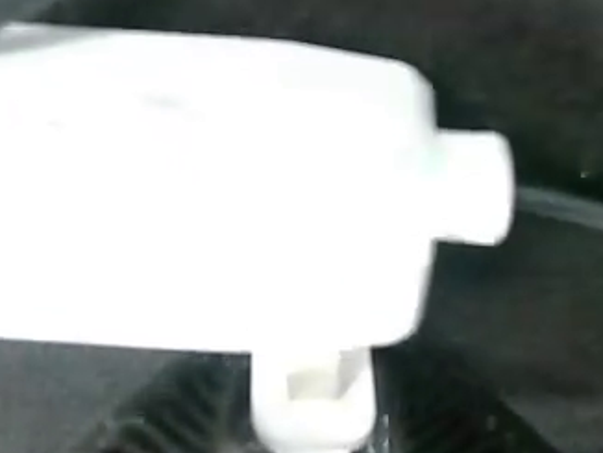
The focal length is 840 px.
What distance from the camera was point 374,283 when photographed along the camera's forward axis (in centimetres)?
8.7

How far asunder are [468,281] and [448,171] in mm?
28

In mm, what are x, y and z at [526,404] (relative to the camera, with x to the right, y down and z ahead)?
(32, 26, 119)

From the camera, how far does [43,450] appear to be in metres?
0.14

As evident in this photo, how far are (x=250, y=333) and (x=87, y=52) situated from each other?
3.6cm

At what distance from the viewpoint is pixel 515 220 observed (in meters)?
0.10

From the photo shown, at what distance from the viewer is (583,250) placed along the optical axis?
0.10 metres

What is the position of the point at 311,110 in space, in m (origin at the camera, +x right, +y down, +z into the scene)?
(0.001, -0.011, 0.082)

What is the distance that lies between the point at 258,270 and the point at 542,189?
3.5cm

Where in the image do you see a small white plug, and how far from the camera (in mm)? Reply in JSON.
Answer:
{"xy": [309, 431], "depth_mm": 111}

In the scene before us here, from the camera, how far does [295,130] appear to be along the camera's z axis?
0.08 m

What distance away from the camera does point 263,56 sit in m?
0.09

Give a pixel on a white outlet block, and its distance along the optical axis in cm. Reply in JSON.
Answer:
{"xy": [150, 189], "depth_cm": 8.8}

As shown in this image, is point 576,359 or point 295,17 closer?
point 295,17

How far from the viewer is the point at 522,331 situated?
0.11 metres

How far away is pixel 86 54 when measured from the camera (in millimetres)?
95

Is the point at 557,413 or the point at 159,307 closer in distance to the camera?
the point at 159,307

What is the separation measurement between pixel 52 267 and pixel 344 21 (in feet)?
0.13
